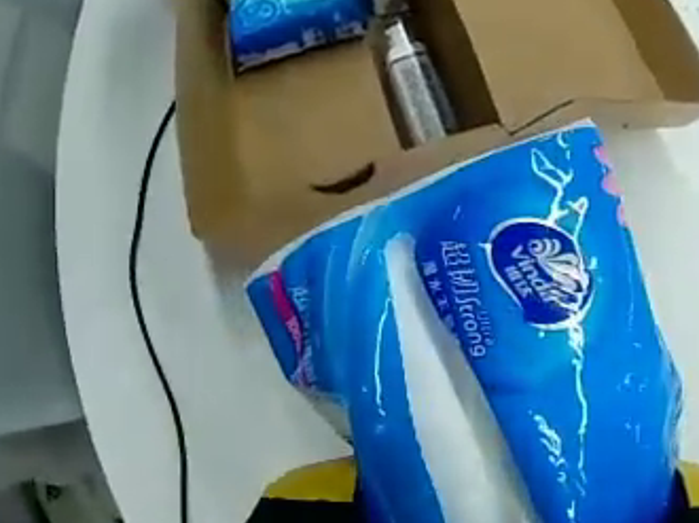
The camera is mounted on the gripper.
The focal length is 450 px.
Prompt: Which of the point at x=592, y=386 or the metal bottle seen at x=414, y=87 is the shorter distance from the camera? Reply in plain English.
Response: Of the metal bottle seen at x=414, y=87 and the point at x=592, y=386, the one nearer the lens is the point at x=592, y=386.

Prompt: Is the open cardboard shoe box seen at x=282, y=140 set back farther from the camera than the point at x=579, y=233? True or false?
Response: True.

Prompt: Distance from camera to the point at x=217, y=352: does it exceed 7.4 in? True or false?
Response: True.

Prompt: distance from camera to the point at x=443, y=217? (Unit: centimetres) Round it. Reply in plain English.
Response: The camera sees the point at x=443, y=217 at a depth of 8 cm.

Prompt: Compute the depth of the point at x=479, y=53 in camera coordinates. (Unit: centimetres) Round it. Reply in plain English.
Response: The camera is separated from the point at x=479, y=53 by 19 cm.

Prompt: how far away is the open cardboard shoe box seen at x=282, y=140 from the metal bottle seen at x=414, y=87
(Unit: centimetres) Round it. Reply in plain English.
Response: The vector from the metal bottle seen at x=414, y=87 to the open cardboard shoe box seen at x=282, y=140 has a length of 9 cm.

